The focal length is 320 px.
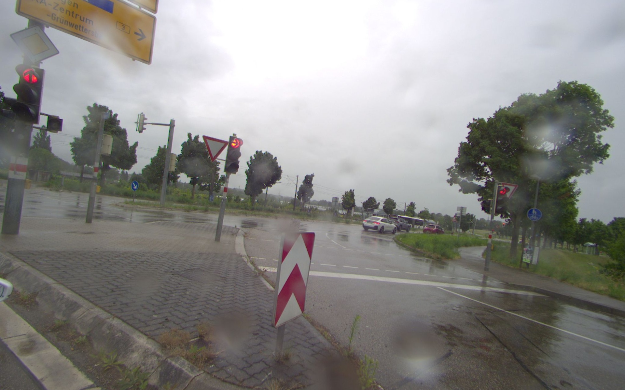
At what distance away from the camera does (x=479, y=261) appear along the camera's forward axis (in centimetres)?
1744

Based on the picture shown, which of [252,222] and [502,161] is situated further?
[252,222]

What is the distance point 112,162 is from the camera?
1430 inches

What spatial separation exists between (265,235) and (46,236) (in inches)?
333

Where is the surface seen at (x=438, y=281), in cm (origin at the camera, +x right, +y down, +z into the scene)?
(357, 216, 921)

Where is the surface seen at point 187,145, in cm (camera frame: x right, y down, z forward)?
(-1660, -735, 4214)

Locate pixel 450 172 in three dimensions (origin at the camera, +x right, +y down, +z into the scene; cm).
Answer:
(892, -199, 2106)

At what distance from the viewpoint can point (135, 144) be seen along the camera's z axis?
38.1m

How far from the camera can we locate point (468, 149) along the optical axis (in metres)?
19.0

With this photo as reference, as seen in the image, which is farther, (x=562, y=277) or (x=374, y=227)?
(x=374, y=227)

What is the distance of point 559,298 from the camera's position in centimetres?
958

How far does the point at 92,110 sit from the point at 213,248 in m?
38.1

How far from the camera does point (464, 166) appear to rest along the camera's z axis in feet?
62.7

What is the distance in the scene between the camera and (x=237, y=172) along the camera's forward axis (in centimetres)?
1026

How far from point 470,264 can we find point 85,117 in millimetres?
41897

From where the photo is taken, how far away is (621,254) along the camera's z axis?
15.7 metres

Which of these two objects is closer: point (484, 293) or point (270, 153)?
point (484, 293)

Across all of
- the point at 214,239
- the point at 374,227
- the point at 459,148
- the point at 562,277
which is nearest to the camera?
the point at 214,239

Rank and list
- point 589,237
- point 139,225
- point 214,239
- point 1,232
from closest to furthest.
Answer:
point 1,232
point 214,239
point 139,225
point 589,237

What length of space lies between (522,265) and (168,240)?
54.0ft

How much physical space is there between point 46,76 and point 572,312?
13130mm

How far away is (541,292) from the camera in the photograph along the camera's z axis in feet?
33.2

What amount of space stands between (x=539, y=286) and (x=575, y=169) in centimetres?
905
